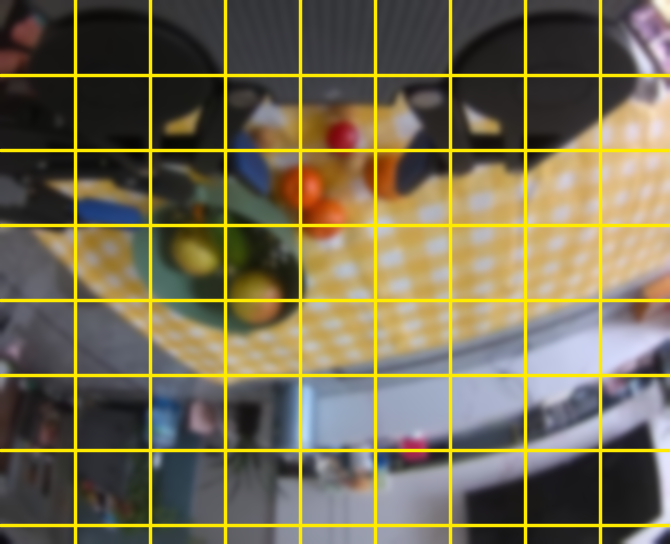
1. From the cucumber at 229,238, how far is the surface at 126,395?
2.898 meters
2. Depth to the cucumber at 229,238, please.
0.284 meters
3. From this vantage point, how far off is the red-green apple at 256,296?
0.332 meters
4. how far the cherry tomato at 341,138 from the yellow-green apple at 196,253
0.194 meters
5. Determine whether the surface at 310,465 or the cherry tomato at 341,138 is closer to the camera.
The cherry tomato at 341,138
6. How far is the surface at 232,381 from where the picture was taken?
0.727 meters
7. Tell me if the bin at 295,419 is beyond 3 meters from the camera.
No
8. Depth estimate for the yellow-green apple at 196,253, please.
0.318 meters
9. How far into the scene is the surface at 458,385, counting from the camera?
1.548 meters
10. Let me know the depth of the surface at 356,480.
1.538 meters
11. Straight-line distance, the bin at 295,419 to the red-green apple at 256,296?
1.440 meters
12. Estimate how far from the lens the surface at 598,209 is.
0.330 meters
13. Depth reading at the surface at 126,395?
2.204 meters
